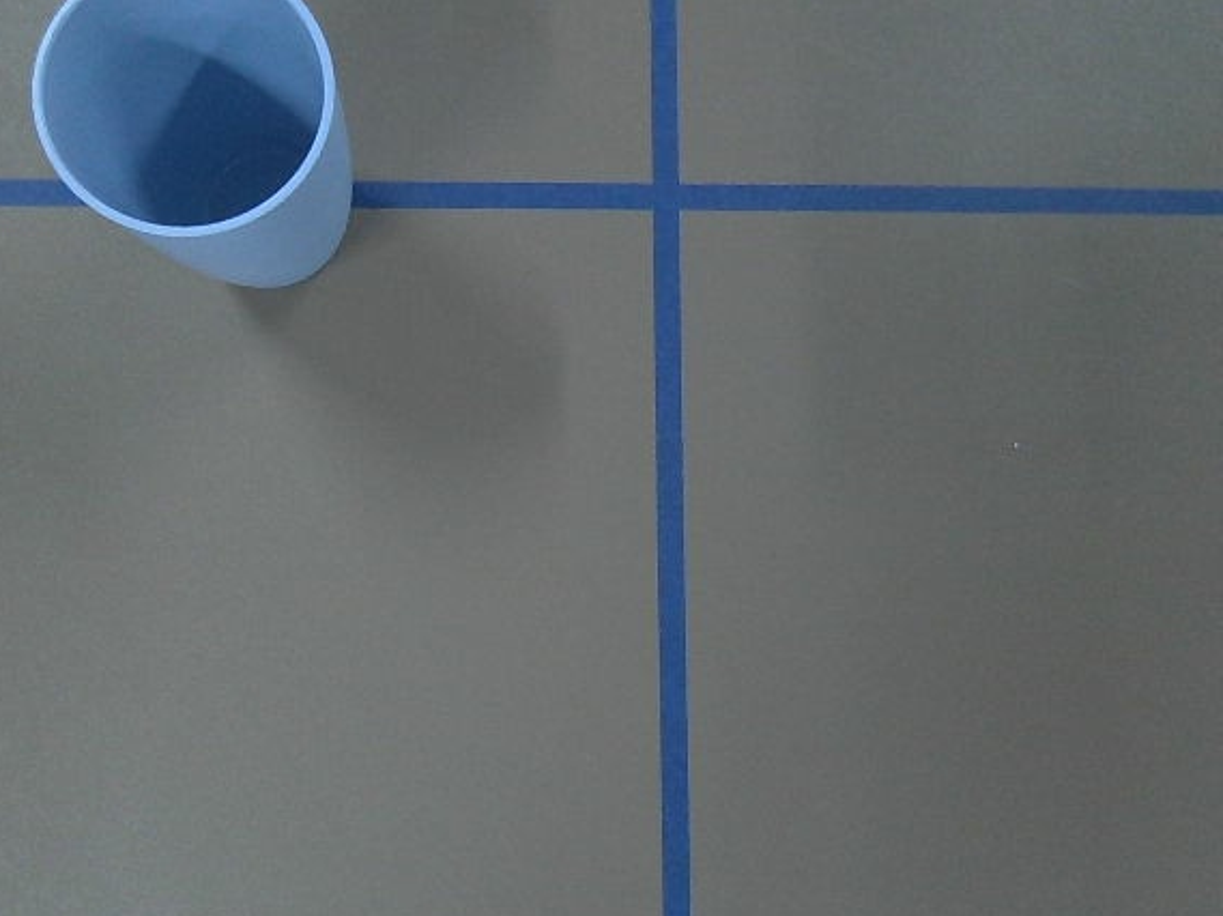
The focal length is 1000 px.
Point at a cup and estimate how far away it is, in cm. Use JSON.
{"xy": [188, 117], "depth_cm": 33.6}
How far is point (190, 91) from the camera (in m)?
0.33
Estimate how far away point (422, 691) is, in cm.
36.3
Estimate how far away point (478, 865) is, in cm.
36.1
